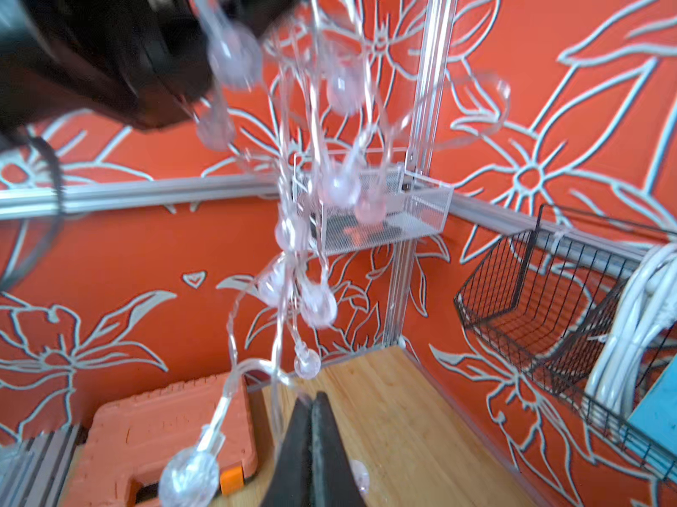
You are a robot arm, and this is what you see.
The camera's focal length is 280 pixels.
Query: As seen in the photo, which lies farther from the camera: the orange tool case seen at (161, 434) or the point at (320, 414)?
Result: The orange tool case seen at (161, 434) is further away.
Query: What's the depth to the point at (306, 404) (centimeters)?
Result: Somewhere near 8.7 centimeters.
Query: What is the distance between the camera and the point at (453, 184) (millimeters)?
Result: Close to 591 millimeters.
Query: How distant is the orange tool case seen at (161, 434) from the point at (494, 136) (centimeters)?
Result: Looks like 73.8 centimeters.
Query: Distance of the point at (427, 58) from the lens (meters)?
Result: It's about 0.559 meters away.
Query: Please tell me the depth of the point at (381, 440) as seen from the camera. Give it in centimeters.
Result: Close to 55.7 centimeters.
